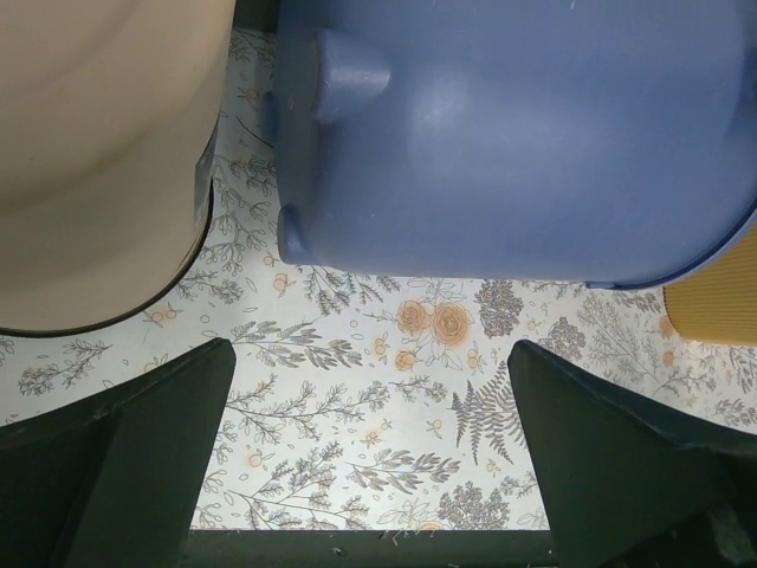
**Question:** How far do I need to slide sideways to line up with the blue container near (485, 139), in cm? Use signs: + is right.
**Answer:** 5.1

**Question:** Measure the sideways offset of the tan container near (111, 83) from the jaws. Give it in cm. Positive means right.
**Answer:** -5.3

